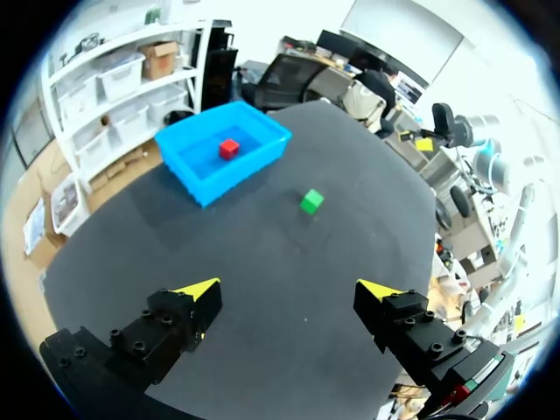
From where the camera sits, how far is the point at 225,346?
19.6 cm

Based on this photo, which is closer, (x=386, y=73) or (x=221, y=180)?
(x=221, y=180)

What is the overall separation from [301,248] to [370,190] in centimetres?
28.6

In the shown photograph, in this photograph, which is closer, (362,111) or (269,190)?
(269,190)

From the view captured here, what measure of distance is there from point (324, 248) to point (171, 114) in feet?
4.675

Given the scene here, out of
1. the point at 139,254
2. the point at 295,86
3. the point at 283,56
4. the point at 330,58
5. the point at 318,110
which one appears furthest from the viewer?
the point at 330,58

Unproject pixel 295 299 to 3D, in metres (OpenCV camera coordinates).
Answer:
(0.011, 0.133, 0.266)

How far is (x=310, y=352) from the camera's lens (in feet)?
0.741

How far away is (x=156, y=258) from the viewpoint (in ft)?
0.729

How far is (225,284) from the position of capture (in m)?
0.243

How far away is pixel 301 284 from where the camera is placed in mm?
281

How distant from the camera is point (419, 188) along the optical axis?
2.014ft

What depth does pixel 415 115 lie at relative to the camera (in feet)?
6.123

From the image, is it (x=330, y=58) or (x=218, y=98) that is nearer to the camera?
(x=218, y=98)

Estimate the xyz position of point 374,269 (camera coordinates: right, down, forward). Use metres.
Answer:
(0.179, 0.114, 0.342)

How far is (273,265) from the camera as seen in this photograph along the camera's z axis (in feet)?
0.928

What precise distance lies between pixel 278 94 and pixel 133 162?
4.072 ft

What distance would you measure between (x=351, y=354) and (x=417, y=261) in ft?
1.042

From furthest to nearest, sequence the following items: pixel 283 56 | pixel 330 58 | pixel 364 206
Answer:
pixel 330 58 > pixel 283 56 > pixel 364 206

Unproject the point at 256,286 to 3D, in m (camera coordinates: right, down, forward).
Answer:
(-0.046, 0.107, 0.257)

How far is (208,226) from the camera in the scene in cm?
27.9

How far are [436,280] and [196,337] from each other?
7.410 feet

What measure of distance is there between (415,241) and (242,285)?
1.550 feet
